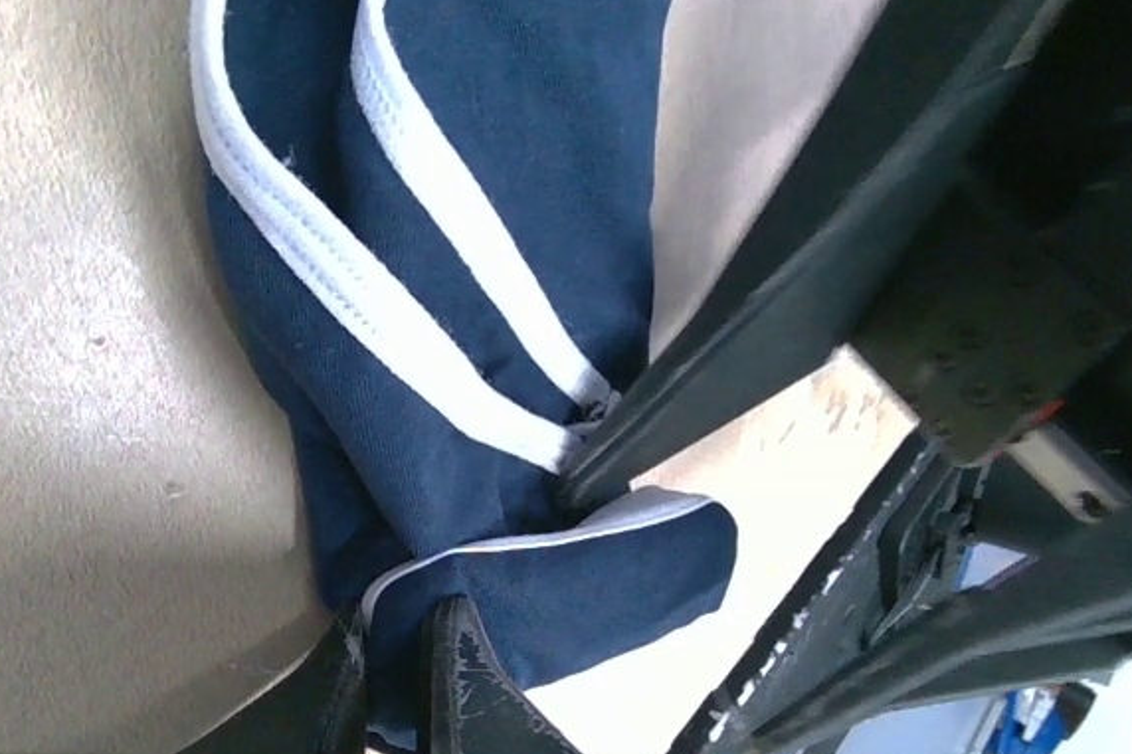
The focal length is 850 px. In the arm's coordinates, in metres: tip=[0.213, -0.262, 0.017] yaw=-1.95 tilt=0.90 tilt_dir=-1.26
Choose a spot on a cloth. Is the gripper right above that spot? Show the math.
Cloth: pixel (428, 119)
Where the gripper would land: (367, 593)
Error right in the image ≈ -0.001 m
Error up in the image ≈ 0.080 m
Image right, in the arm's axes = (cos(yaw), sin(yaw)) = (cos(-1.95), sin(-1.95)) = (-0.370, -0.929)
Image up, in the arm's axes = (-sin(yaw), cos(yaw)) = (0.929, -0.370)
Move = error right × image right + error up × image up = -0.001 × (-0.370, -0.929) + 0.080 × (0.929, -0.370) = (0.075, -0.029) m
Goal = tip + move = (0.213, -0.262) + (0.075, -0.029) = (0.288, -0.291) m
Distance to move = √(0.075² + (-0.029)²) = 0.080 m
Lined up (within 0.02 m)? 0.080 ≥ 0.02, so no
